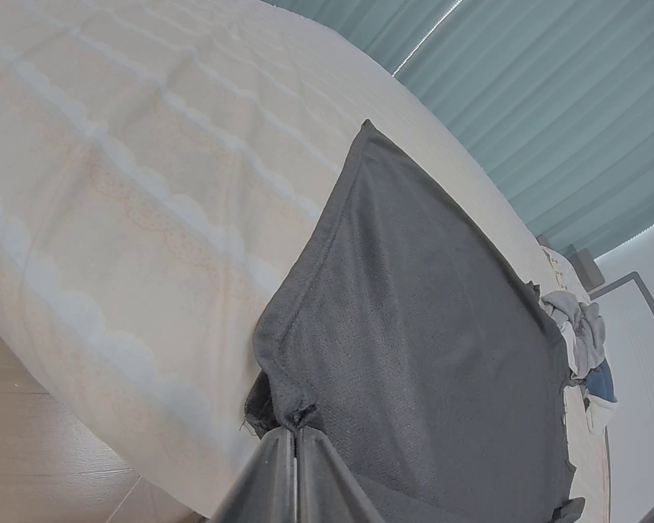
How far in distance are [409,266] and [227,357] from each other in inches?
6.98

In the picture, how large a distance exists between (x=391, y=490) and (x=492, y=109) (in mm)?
1768

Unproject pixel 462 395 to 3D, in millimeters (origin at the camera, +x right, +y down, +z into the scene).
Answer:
(115, 106, 196)

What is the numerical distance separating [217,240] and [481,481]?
264mm

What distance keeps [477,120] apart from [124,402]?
71.14 inches

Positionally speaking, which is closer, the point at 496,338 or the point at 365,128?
the point at 496,338

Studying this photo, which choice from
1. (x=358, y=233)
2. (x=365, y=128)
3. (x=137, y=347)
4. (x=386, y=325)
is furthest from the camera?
(x=365, y=128)

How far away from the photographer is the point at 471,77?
1.246 meters

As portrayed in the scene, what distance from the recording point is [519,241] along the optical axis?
2.558ft

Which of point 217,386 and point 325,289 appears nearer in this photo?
point 217,386

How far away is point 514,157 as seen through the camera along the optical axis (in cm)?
139.4

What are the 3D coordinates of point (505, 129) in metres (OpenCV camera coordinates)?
(1.009, -0.757, 1.329)

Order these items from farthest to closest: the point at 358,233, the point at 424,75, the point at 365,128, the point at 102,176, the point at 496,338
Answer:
the point at 424,75 > the point at 365,128 > the point at 496,338 > the point at 358,233 > the point at 102,176

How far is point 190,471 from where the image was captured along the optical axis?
0.283 ft

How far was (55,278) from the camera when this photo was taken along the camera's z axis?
0.081 m

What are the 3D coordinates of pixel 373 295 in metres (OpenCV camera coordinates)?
(0.033, 0.023, 0.187)

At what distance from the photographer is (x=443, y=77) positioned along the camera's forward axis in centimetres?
130.5

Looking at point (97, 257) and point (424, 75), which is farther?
point (424, 75)

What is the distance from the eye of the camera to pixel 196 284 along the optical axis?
0.118 m

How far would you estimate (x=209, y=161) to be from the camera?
16.4cm

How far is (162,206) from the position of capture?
0.417 feet

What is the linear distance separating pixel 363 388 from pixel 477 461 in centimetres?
13.7

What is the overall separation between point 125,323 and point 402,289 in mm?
188
